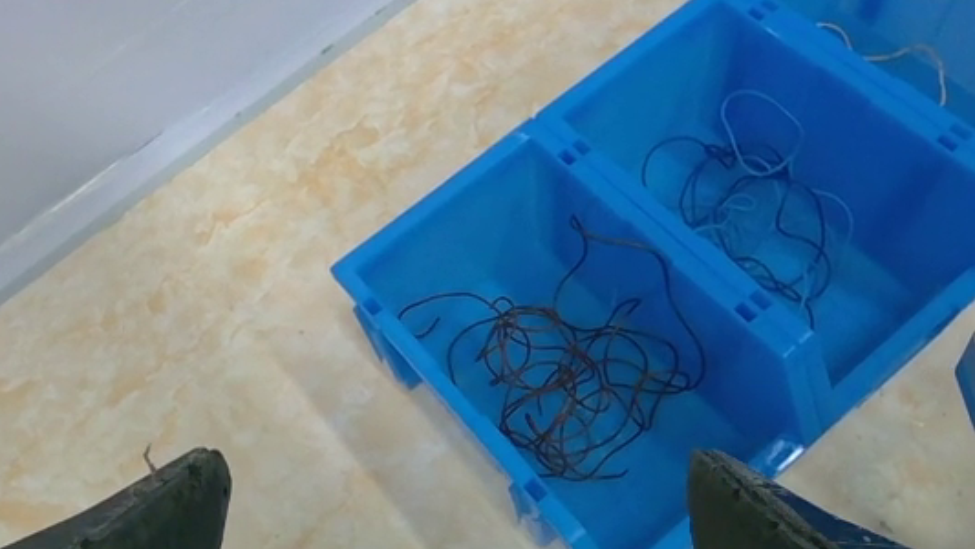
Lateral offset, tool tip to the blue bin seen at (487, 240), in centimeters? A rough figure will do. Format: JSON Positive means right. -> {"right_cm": 2}
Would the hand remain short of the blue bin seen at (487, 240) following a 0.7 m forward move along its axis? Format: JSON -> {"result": false}
